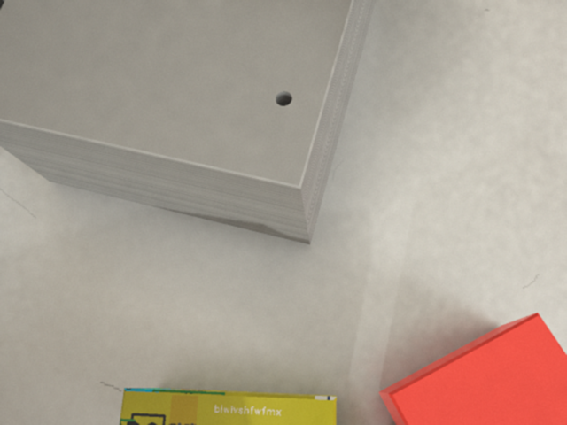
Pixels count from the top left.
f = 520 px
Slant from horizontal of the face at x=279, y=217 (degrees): 90
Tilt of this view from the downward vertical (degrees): 19
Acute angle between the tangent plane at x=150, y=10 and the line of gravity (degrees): 90
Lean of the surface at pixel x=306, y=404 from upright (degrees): 90
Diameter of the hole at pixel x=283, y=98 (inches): 0.2
